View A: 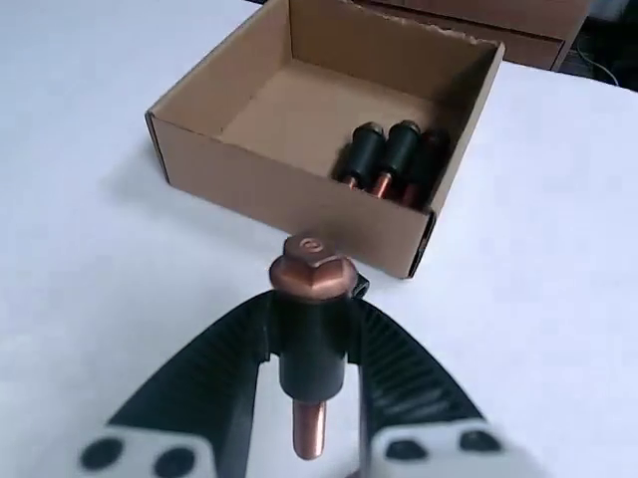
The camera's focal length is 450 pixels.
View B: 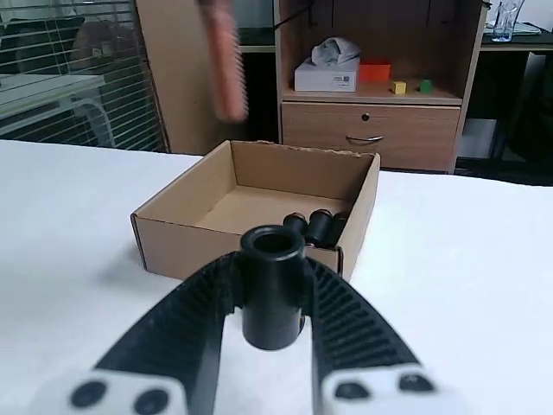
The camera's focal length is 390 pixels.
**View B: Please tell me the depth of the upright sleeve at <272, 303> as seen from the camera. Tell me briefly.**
Estimated at 129 millimetres.

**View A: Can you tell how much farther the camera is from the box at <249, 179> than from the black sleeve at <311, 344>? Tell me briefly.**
Close to 140 millimetres.

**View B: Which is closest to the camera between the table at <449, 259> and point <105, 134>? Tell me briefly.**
Pretty sure it's the table at <449, 259>.

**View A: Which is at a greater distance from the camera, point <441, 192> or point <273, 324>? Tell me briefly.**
Looks like point <441, 192>.

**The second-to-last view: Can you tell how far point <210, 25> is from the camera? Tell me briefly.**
Somewhere near 430 millimetres.

